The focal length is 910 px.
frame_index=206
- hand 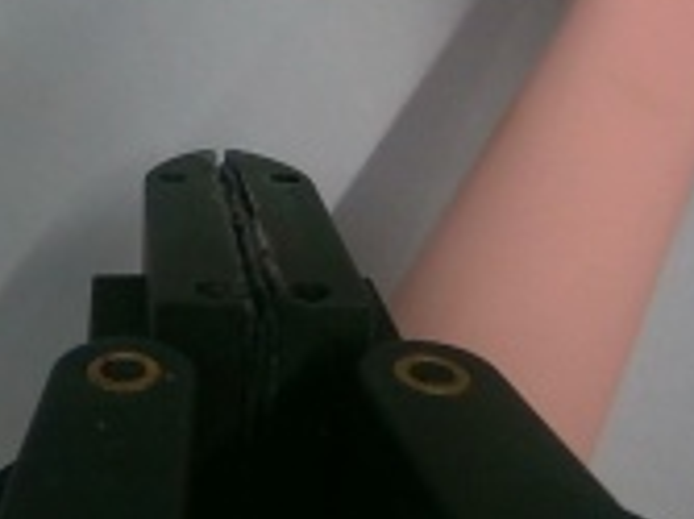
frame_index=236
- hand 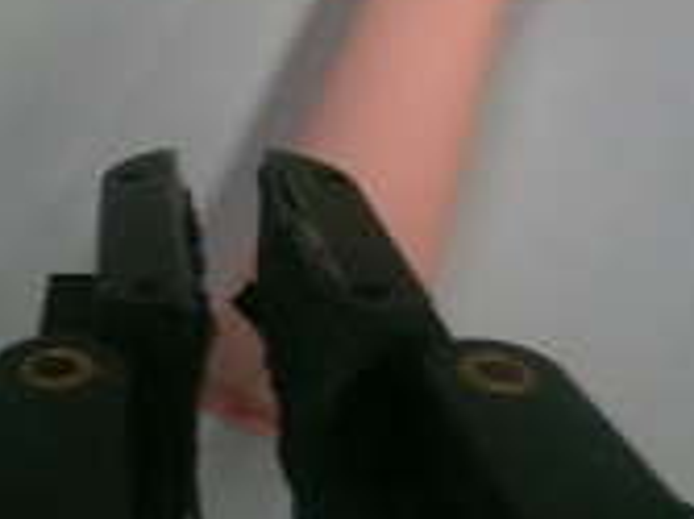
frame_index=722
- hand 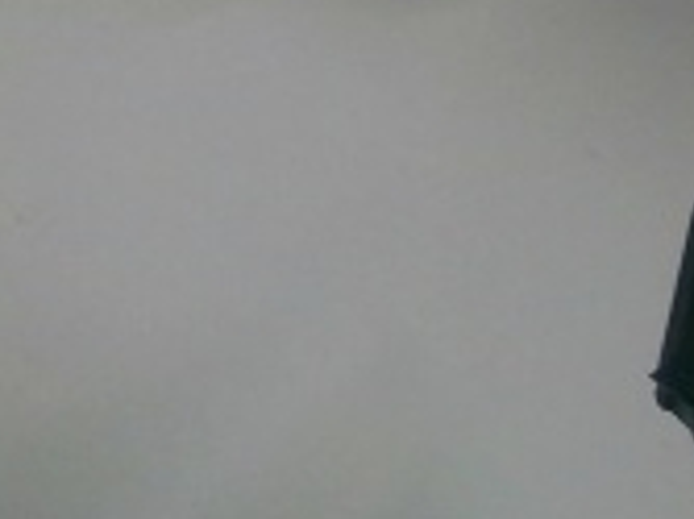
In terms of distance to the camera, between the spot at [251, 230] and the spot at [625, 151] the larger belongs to the spot at [625, 151].
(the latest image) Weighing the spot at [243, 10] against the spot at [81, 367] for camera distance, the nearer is the spot at [81, 367].
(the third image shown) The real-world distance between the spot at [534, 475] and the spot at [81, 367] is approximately four inches.
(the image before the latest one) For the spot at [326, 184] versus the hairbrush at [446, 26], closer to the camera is the spot at [326, 184].
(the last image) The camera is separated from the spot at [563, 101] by twelve inches.
